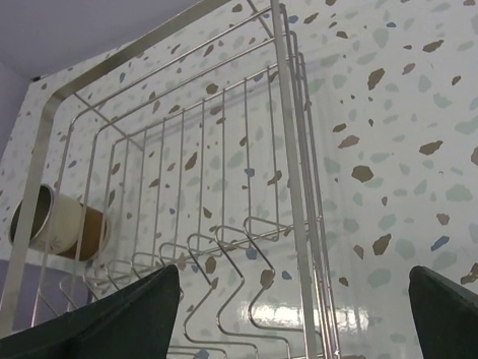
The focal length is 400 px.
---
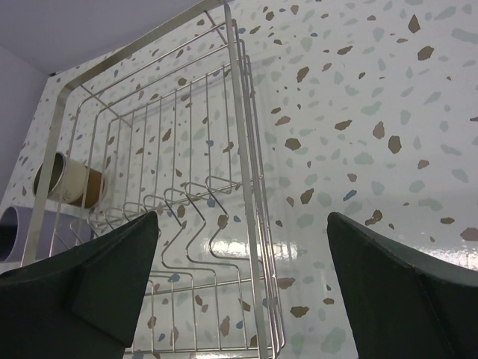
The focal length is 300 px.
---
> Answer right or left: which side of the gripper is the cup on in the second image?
left
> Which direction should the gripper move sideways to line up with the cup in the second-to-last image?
left
